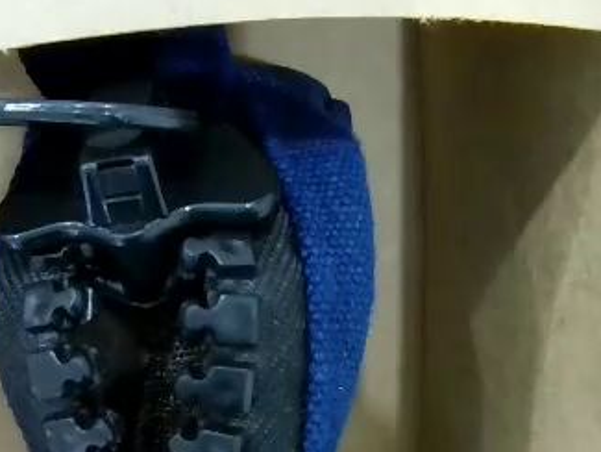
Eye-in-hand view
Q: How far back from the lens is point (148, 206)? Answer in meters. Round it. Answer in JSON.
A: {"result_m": 0.07}
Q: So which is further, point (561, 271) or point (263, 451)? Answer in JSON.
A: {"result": "point (561, 271)"}
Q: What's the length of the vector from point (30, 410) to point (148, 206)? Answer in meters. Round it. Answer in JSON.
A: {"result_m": 0.03}
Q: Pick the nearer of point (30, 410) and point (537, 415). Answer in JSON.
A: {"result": "point (30, 410)"}
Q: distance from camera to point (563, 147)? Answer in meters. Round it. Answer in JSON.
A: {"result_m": 0.11}
